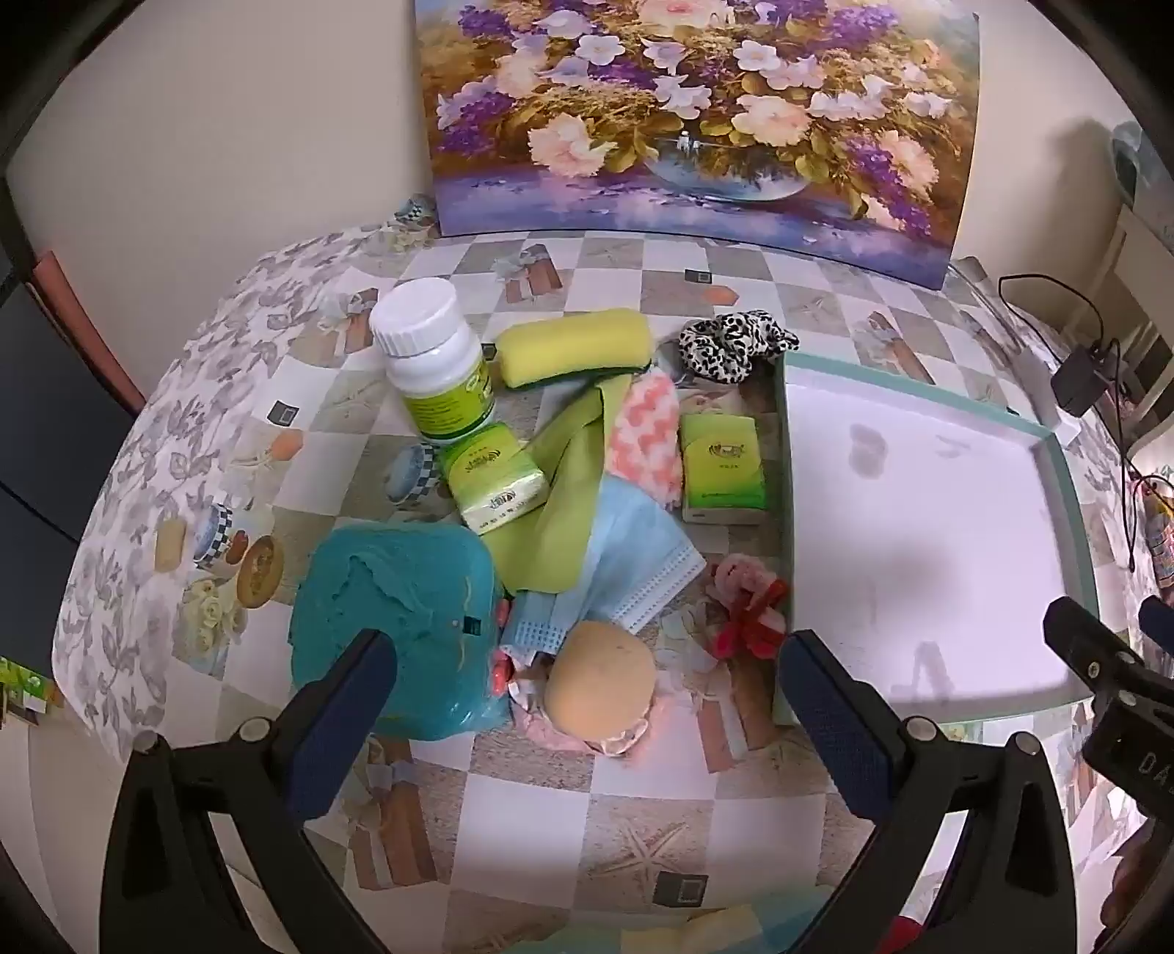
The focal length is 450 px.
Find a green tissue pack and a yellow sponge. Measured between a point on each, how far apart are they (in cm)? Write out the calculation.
Green tissue pack: pixel (719, 445), depth: about 24.6 cm
Yellow sponge: pixel (613, 339), depth: about 26.2 cm
Gap in the image plane: about 9.0 cm
Depth gap = 26.2 - 24.6 = 1.6 cm
Total distance = sqrt(gap in the image plane^2 + depth gap^2) = sqrt(9.0^2 + 1.6^2) = 9.1 cm
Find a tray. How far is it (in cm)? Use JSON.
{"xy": [935, 528], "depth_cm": 23.2}
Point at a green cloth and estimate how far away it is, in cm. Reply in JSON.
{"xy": [540, 548], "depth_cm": 18.9}
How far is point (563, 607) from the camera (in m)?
0.175
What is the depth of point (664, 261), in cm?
37.4
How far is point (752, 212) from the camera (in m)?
0.366
